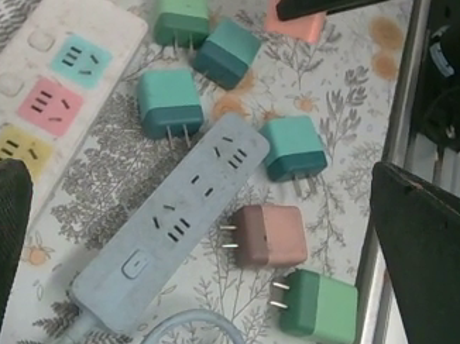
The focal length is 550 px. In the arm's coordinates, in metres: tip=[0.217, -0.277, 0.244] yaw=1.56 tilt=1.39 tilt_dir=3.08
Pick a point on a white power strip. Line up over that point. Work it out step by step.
White power strip: at (31, 112)
Where the gripper would land: (101, 300)
Gap right in the picture ≈ -0.057 m
Gap up in the picture ≈ 0.114 m
Picture right, in the arm's axes = (cos(yaw), sin(yaw)) = (cos(1.56), sin(1.56)) = (0.011, 1.000)
Picture up, in the arm's axes = (-sin(yaw), cos(yaw)) = (-1.000, 0.011)
Move = gap right × picture right + gap up × picture up = -0.057 × (0.011, 1.000) + 0.114 × (-1.000, 0.011) = (-0.115, -0.056) m
Target = tip + move = (0.217, -0.277) + (-0.115, -0.056) = (0.102, -0.333) m
Distance to move = √((-0.115)² + (-0.056)²) = 0.128 m
Lined up before the move (within 0.02 m)? 0.128 ≥ 0.02, so no
